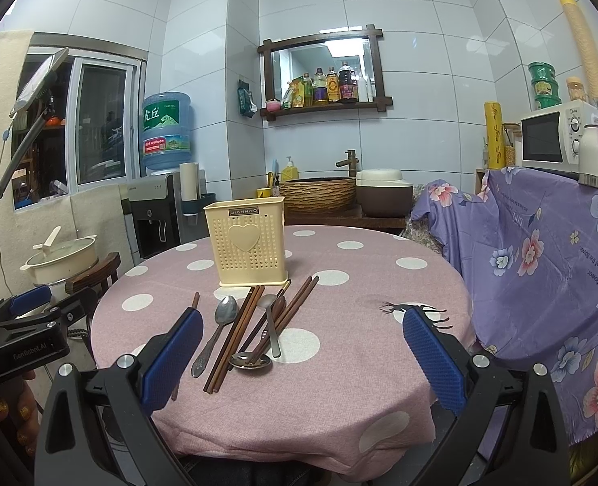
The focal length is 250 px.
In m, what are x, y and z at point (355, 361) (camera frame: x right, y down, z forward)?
(0.063, 0.134, 0.252)

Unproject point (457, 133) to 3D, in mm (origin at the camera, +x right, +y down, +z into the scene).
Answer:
(894, -612, 1090)

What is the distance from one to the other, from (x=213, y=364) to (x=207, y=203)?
944 millimetres

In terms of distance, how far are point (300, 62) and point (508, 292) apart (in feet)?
5.219

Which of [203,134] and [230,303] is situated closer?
[230,303]

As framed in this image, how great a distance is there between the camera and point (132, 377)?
5.8cm

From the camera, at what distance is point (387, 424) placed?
7.11 inches

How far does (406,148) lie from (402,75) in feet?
1.469

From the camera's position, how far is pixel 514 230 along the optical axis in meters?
0.695

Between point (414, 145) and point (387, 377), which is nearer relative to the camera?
point (387, 377)

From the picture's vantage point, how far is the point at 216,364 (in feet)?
0.839

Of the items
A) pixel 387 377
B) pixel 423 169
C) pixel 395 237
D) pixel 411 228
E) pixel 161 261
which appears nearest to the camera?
pixel 387 377

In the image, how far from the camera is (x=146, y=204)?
1004mm

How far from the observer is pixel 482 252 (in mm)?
777

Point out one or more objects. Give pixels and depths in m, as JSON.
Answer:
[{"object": "cream perforated utensil holder", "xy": [247, 243], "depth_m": 0.432}, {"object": "worktop", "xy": [343, 381], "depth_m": 0.226}]

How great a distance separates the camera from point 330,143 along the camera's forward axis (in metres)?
1.338

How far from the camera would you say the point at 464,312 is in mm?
301

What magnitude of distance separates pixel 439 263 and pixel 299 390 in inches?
16.41
